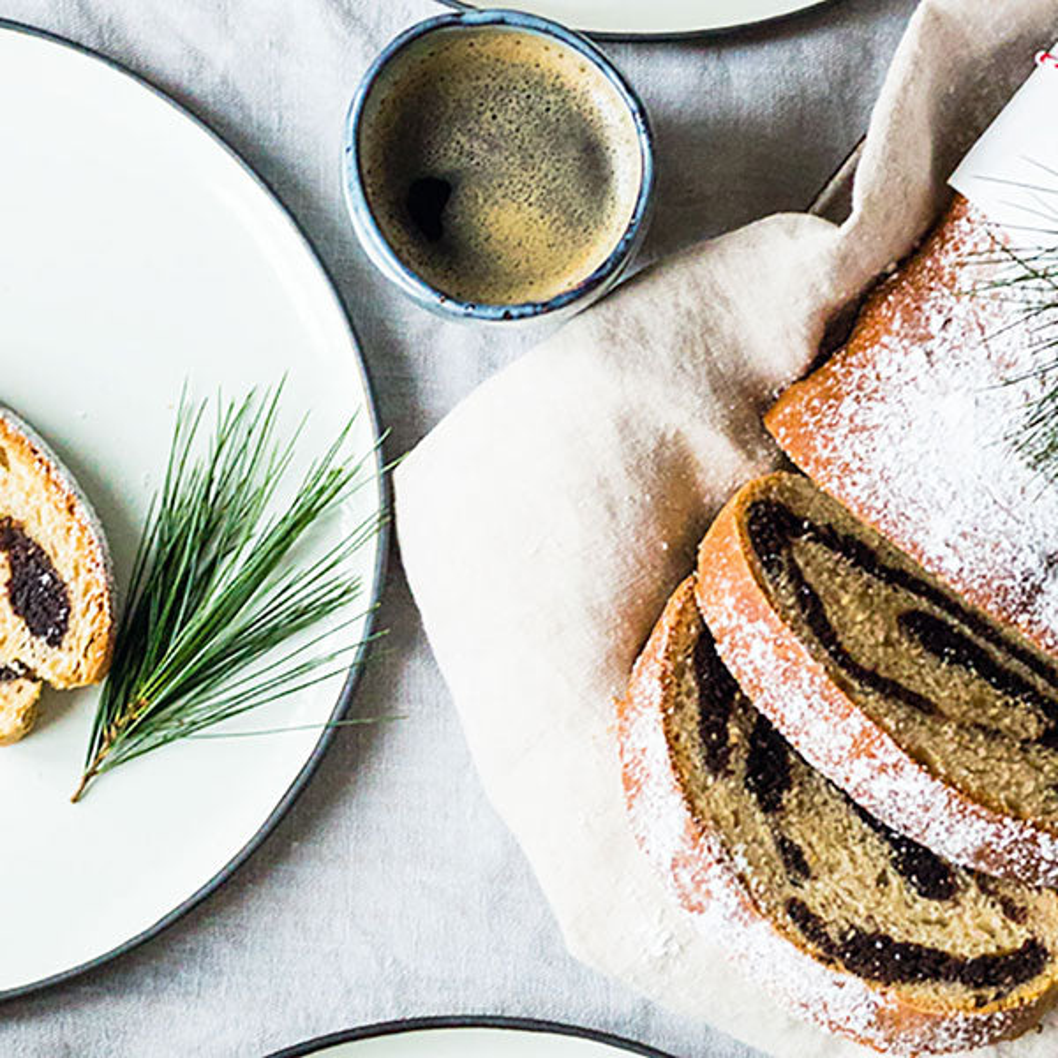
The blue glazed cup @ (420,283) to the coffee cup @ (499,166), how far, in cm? It's about 4.0 cm.
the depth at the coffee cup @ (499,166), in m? 0.603 m or so.
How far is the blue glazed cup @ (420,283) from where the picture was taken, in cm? 58.6 cm, roughly.
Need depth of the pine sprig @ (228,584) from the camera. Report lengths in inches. 24.7 in or so.
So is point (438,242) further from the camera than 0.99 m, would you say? No.
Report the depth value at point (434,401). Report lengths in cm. The camera is 63.4 cm from point (434,401).
